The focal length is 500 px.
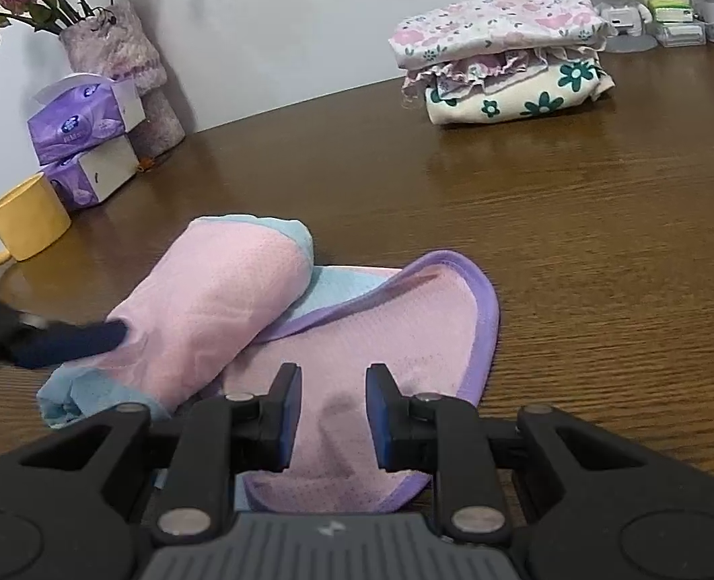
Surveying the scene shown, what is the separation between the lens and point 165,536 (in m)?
0.054

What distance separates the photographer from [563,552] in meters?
0.050

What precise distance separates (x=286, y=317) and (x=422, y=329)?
74 mm

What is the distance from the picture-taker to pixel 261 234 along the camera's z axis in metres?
0.260

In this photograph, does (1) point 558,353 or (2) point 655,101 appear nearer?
(1) point 558,353

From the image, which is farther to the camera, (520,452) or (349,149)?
(349,149)

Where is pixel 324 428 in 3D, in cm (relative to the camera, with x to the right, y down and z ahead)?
(-1.3, 5.6, 19.7)

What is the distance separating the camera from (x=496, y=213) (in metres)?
0.285

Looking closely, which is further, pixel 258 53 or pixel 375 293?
pixel 258 53

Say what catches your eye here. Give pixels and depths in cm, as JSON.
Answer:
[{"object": "brown wood-grain table", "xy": [671, 282], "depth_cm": 19.5}, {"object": "yellow ceramic mug", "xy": [25, 222], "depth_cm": 50.8}]

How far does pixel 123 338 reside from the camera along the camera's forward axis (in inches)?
8.81

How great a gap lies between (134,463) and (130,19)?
2.381 feet

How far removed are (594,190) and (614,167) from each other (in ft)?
0.099

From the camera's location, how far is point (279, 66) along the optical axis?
66.4cm

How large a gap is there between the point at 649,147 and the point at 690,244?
0.378ft

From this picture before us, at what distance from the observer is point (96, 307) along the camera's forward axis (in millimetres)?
354

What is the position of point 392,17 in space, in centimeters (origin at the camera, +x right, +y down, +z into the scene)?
(4.9, -35.1, 58.2)

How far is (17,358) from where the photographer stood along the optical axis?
6.70 inches
